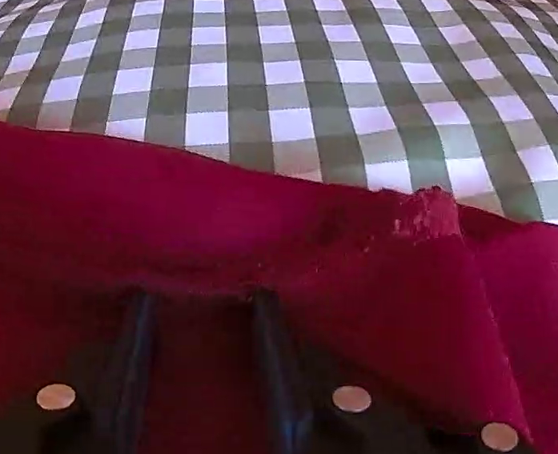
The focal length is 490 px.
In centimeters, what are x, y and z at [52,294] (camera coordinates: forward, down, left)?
(11.2, 1.8, 5.5)

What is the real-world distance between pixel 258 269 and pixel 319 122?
69 mm

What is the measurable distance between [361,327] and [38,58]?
0.603 ft

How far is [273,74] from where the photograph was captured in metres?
0.186

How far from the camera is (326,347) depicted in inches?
4.14

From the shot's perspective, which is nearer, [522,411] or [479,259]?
[522,411]

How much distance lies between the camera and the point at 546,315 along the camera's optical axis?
0.113 m

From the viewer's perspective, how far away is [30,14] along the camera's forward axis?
228 millimetres

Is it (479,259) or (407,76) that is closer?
(479,259)

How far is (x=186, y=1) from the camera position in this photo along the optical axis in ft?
0.723

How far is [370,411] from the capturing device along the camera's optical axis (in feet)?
0.248

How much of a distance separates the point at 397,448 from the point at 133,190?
99mm

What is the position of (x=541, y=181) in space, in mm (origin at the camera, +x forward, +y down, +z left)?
(156, -14, -93)

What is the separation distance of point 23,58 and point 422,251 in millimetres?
192

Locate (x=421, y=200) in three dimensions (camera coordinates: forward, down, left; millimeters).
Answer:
(142, -7, -42)

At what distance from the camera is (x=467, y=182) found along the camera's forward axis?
6.12 inches

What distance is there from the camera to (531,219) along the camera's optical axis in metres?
0.146

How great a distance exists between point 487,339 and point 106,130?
13.8cm

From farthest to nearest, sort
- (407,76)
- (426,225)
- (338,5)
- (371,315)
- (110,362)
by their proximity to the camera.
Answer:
(338,5)
(407,76)
(426,225)
(371,315)
(110,362)

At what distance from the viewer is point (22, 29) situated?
0.703 feet

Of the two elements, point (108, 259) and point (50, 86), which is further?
point (50, 86)

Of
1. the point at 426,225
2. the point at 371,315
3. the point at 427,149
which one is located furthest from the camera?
the point at 427,149

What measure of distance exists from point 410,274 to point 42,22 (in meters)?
0.217
